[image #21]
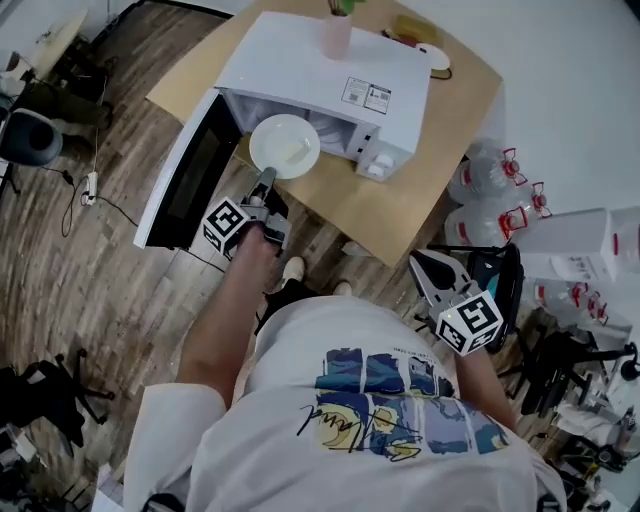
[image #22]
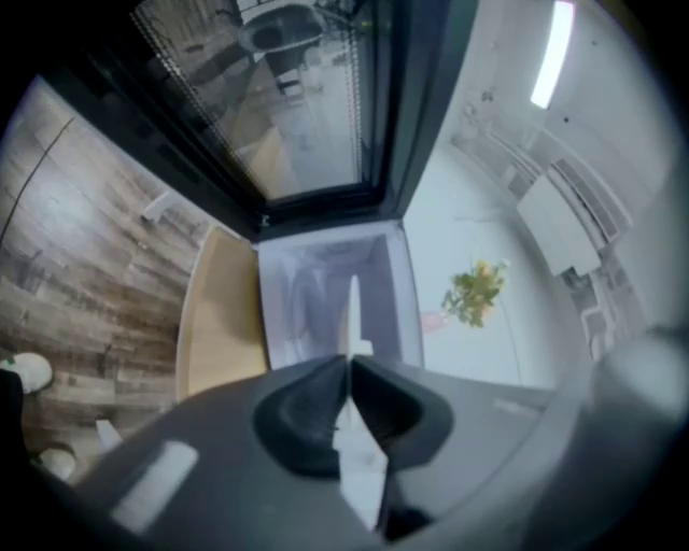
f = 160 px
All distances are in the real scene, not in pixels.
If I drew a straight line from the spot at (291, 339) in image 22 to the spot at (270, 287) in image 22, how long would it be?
Best guess: 8.7 cm.
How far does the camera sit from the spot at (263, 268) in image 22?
I'd estimate 24.2 cm.
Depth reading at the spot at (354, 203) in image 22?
Looks like 19.1 cm.
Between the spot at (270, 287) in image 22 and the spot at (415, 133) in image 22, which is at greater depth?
Farther: the spot at (270, 287) in image 22
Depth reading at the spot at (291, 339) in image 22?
23.7 cm.
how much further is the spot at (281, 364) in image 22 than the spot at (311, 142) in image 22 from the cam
11.0 cm behind.
